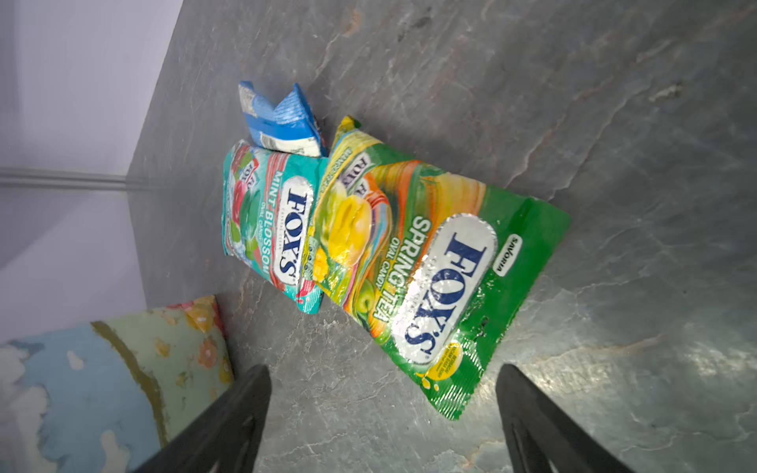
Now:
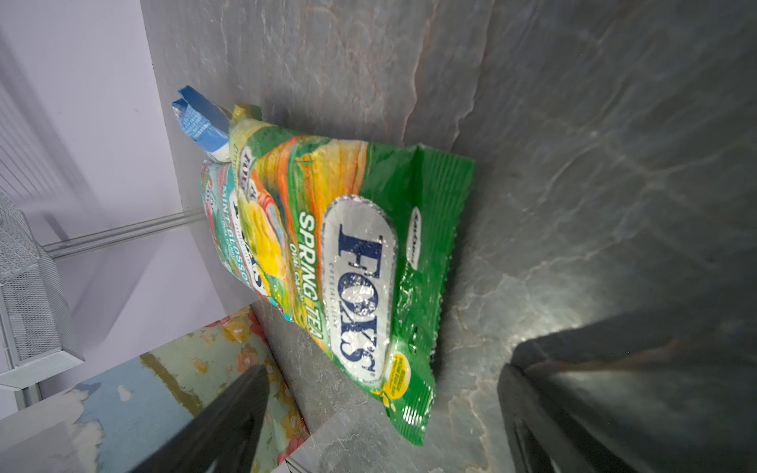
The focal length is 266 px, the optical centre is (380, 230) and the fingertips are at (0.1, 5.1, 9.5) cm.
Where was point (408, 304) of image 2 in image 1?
[481, 302]
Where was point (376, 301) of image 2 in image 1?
[461, 294]
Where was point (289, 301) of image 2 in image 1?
[349, 287]
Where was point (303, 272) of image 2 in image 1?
[397, 262]
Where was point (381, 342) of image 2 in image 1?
[447, 329]
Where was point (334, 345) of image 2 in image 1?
[398, 328]
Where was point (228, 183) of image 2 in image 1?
[287, 171]
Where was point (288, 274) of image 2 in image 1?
[365, 262]
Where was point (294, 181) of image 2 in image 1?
[415, 192]
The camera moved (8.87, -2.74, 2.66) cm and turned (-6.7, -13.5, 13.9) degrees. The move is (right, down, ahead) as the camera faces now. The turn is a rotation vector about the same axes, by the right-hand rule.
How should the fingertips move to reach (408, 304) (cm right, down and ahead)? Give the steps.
Same point in image 1: (481, 302)
Lens distortion: small
Corrected for the turn = (481, 302) rotated by (6.7, 13.5, -13.9) degrees = (571, 240)
Disparity in x = 571 - 408 = 163 px
Pixels from centre = 571 - 380 = 191 px
Depth = (focal length * move right - pixels from centre * move ahead) / disparity = (266 * 8.87 - 191 * 2.66) / 163 = (2359.42 - 508.06) / 163 = 1851.36 / 163 = 11.4 cm
Right of the camera = (x - centre x) * depth / focal length = (408 - 380) * 11.4 / 266 = 1.2 cm
Down from the camera = (y - centre y) * depth / focal length = (304 - 230) * 11.4 / 266 = 3.2 cm
Offset = (right, down, depth) - fingertips = (1.2, 3.2, 11.4) - (0.1, 5.1, 9.5) = (1.1, -1.9, 1.9) cm
Between the fingers? no
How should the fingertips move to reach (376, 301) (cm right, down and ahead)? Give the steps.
Same point in image 1: (461, 294)
Lens distortion: small
Corrected for the turn = (461, 294) rotated by (6.7, 13.5, -13.9) degrees = (545, 236)
Disparity in x = 545 - 376 = 169 px
Pixels from centre = 545 - 380 = 165 px
Depth = (focal length * move right - pixels from centre * move ahead) / disparity = (266 * 8.87 - 165 * 2.66) / 169 = (2359.42 - 438.9) / 169 = 1920.52 / 169 = 11.4 cm
Right of the camera ≈ -0.1 cm
Down from the camera ≈ 2.9 cm
Offset = (right, down, depth) - fingertips = (-0.1, 2.9, 11.4) - (0.1, 5.1, 9.5) = (-0.2, -2.2, 1.9) cm
Between the fingers? no
